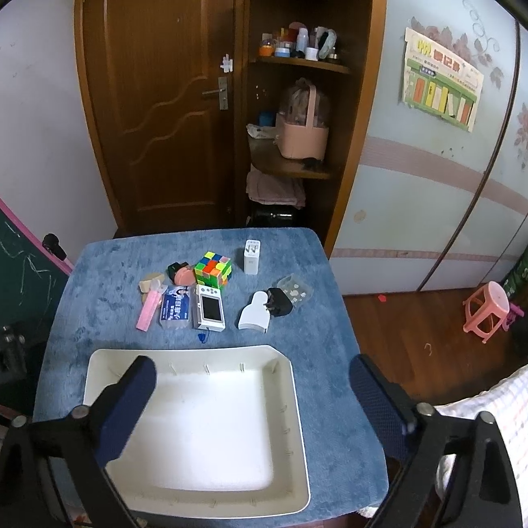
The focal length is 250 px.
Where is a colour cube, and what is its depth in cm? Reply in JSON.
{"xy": [212, 272], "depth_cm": 46.9}
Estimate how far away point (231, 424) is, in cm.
34.6
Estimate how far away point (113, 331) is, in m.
0.435
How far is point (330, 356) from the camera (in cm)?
42.0
